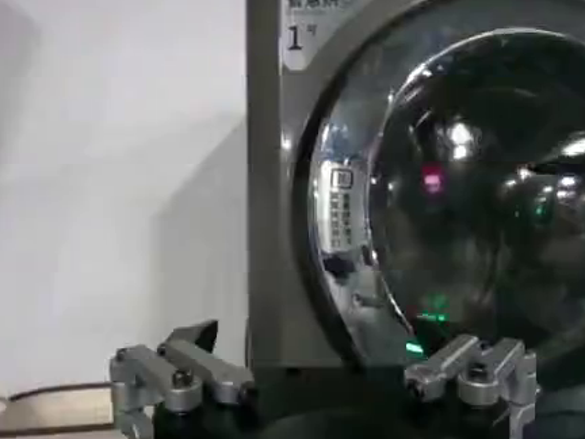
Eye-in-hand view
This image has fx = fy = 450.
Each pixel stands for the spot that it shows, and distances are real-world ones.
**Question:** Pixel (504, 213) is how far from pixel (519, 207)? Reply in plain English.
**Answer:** Estimated: 2.3 centimeters.

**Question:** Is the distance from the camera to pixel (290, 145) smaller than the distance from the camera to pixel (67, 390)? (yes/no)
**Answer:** yes

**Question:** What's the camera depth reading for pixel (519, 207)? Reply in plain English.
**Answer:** Roughly 67.1 centimeters.

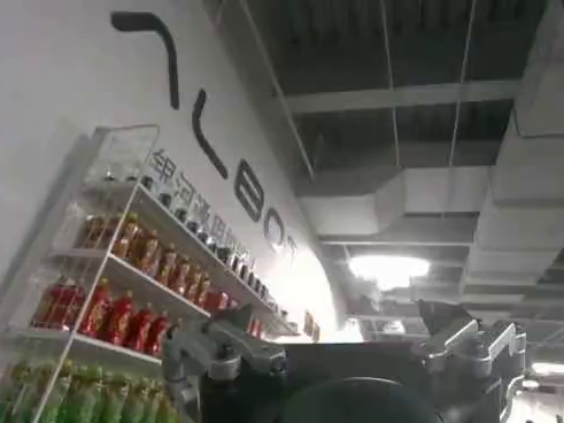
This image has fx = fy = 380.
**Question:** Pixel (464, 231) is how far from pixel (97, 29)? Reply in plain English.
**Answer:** Estimated: 516.9 centimeters.

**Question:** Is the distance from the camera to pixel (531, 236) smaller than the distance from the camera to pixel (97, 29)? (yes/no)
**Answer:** no

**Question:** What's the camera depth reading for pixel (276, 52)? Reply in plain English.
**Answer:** Roughly 403.8 centimeters.

